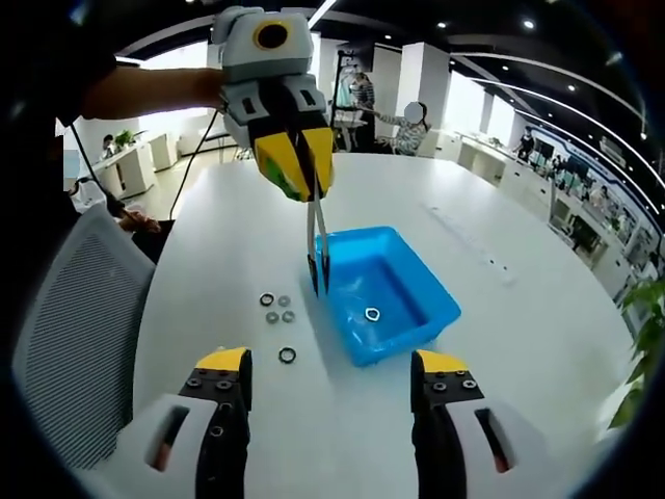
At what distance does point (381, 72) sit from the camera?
3072 millimetres

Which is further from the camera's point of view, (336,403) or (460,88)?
(460,88)

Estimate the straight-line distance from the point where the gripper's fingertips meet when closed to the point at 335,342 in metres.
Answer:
0.105

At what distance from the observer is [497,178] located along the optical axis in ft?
8.278

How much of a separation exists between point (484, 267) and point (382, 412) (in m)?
0.315

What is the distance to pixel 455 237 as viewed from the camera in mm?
406

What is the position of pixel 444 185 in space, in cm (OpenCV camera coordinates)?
(37.0, -23.1, 64.6)

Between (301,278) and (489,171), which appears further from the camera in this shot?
(489,171)

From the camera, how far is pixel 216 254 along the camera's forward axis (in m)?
0.318

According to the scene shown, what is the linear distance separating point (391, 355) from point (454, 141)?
3.349 metres

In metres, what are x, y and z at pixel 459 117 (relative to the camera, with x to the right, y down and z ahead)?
(2.841, -3.077, 3.649)

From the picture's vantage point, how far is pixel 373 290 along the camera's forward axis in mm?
283

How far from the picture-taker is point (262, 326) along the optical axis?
23.1 cm

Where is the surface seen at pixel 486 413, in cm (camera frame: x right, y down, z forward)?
(7.1, 7.4, 6.3)

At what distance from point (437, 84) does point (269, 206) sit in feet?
15.025

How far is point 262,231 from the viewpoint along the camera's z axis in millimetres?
372

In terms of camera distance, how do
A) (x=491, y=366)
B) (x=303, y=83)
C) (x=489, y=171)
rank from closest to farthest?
(x=303, y=83) → (x=491, y=366) → (x=489, y=171)

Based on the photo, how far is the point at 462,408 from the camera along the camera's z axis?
0.240 ft

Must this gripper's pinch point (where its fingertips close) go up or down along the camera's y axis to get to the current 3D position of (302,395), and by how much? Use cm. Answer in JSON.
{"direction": "down", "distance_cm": 7.2}

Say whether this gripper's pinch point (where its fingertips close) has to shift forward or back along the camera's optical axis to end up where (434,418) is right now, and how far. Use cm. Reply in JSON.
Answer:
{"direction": "back", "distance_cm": 5.2}

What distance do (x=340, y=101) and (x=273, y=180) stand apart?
196.4cm

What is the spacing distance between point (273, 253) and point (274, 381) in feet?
0.643

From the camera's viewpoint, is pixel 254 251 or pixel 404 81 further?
pixel 404 81

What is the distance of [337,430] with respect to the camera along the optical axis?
15.0cm

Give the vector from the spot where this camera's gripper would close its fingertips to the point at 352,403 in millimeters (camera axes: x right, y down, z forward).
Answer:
(14, 79, 46)

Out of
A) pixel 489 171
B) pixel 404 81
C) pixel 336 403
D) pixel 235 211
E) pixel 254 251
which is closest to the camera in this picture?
pixel 336 403

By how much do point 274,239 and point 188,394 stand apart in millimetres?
295
